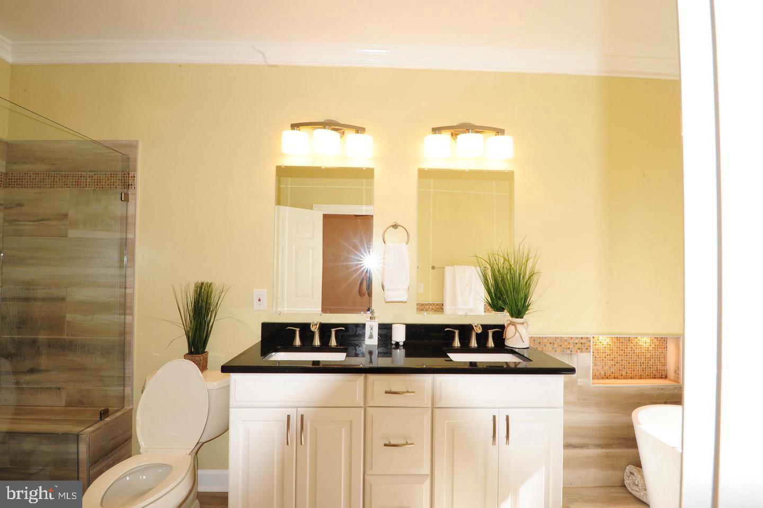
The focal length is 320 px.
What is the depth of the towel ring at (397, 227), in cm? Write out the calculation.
Edge pixels: (382, 234), (410, 234)
Real size: about 17.2 cm
Apparent size = 410 - 382 = 28 px
Depth = focal length * real size / apparent size = 320 * 17.2 / 28 = 196.6 cm
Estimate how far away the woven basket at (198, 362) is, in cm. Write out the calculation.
Edge pixels: (183, 358), (208, 358)
Real size: about 14.2 cm
Apparent size = 208 - 183 = 25 px
Depth = focal length * real size / apparent size = 320 * 14.2 / 25 = 181.8 cm
